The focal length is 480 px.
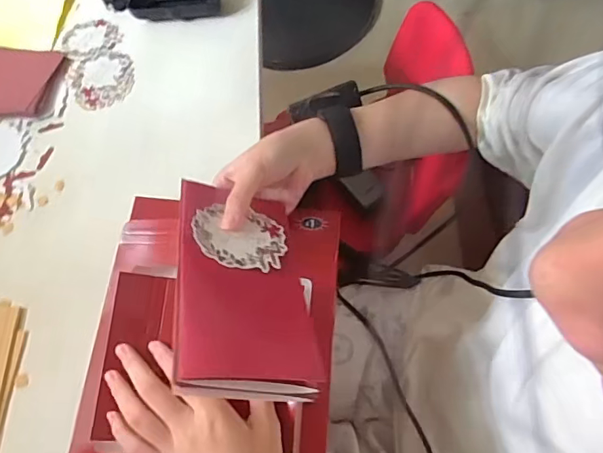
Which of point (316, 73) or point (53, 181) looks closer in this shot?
point (53, 181)

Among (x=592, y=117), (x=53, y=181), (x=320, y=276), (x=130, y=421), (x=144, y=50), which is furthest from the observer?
(x=144, y=50)

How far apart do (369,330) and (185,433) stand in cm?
25.6

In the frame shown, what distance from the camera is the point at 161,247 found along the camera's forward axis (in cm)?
41.1

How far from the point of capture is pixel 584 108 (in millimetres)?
313

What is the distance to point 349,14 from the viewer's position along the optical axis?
1258mm

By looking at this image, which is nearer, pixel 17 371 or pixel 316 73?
pixel 17 371

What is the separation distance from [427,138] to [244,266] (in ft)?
0.72

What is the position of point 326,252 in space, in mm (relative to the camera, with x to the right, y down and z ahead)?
(22, 23, 417)

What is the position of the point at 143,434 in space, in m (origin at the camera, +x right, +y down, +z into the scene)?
(-0.111, 0.146, 0.335)

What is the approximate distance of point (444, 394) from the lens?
48.8 cm

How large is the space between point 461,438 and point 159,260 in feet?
1.10

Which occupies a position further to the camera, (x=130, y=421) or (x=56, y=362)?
(x=56, y=362)

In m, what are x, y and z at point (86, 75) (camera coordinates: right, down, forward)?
(-0.247, -0.174, 0.551)

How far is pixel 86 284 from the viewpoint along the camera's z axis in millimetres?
457

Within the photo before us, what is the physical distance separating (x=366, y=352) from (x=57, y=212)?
354mm

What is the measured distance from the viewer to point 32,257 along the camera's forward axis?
46.8 cm

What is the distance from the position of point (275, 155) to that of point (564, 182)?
0.22m

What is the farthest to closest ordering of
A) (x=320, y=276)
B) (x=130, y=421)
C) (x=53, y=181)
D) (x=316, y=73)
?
1. (x=316, y=73)
2. (x=53, y=181)
3. (x=320, y=276)
4. (x=130, y=421)

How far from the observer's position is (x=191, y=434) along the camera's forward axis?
1.051 ft

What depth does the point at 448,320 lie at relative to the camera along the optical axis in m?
0.50

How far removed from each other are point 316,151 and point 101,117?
0.887ft

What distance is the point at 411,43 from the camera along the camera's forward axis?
65.6 cm
